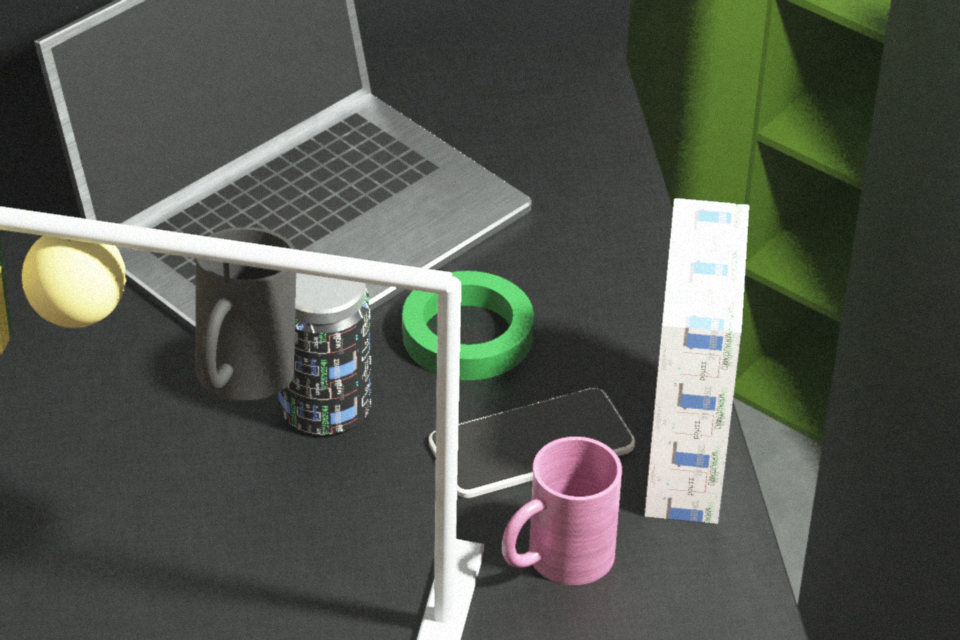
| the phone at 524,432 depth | 2.1 metres. |
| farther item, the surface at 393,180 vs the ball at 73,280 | The surface at 393,180. |
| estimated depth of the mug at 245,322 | 1.8 metres. |
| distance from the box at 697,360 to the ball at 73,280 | 0.5 metres. |
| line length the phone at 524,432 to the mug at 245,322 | 0.4 metres. |
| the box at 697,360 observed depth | 1.9 metres. |
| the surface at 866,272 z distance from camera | 2.7 metres. |
